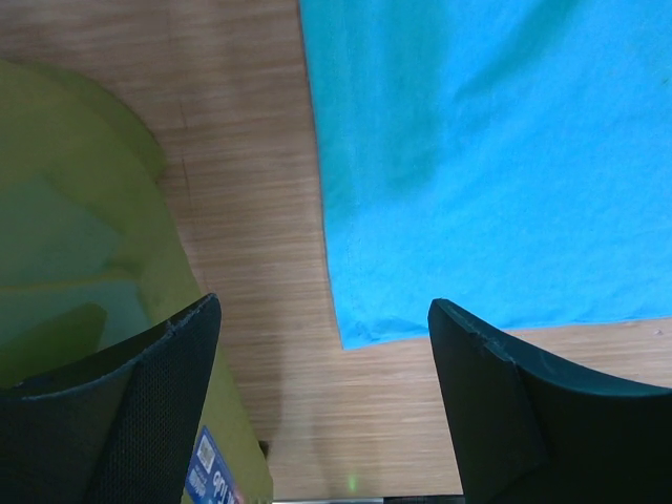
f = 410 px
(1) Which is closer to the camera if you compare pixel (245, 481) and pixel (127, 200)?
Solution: pixel (127, 200)
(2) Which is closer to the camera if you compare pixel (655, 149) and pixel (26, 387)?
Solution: pixel (26, 387)
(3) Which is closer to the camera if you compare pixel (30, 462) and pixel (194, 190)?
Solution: pixel (30, 462)
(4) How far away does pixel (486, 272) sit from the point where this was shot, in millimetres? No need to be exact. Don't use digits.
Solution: two hundred twenty-three millimetres
